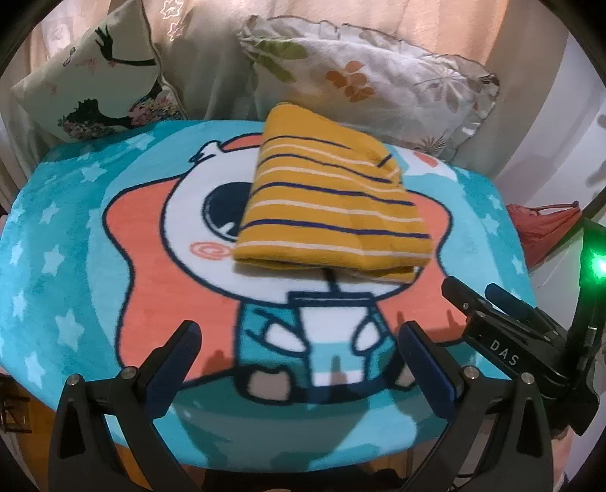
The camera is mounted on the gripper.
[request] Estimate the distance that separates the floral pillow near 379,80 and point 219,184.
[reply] about 29.7cm
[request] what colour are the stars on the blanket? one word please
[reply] white
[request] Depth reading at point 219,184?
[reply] about 28.2cm
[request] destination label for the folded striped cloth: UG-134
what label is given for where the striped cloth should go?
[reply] UG-134
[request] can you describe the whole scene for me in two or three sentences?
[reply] a folded yellow striped piece of fabric lies on a blue blanket with a big cartoon character and stars on it. two patterned pillows sit along the back in front of a pale curtain. black gripper fingers reach in from the bottom, and there's a black device with a green light on the right.
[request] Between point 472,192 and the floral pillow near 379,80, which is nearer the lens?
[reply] the floral pillow near 379,80
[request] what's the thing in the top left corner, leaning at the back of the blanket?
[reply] a pillow with a printed design
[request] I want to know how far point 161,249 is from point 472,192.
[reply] about 57.3cm
